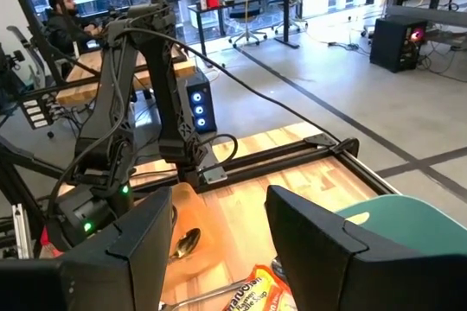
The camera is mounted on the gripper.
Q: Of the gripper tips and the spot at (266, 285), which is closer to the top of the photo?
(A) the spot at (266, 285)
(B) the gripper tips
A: B
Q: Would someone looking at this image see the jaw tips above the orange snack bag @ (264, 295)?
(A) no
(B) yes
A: B
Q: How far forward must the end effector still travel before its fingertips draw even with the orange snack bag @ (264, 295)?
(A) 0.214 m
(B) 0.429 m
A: A
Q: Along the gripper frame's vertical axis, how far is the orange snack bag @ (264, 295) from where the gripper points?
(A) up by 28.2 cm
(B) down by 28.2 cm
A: B
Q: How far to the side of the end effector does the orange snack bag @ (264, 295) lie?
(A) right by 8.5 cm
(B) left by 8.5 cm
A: A
